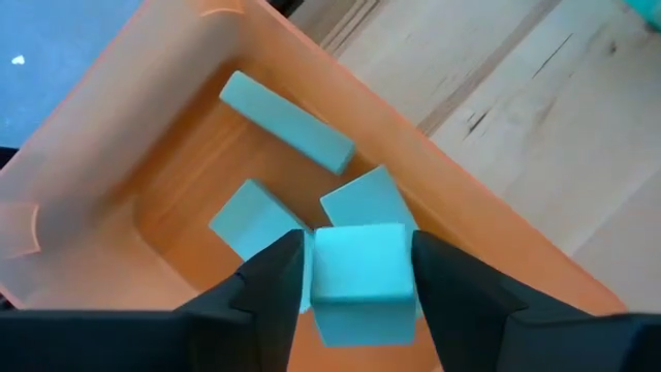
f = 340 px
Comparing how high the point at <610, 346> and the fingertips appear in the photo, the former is lower.
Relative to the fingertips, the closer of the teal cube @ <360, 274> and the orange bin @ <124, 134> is the teal cube.
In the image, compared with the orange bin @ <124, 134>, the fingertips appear lower.
